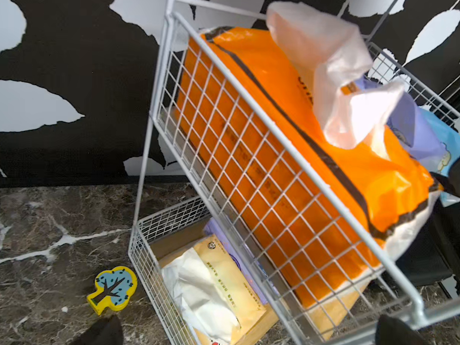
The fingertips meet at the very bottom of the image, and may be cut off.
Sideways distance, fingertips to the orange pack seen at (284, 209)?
Right 0.7in
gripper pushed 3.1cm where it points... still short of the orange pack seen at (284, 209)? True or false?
True
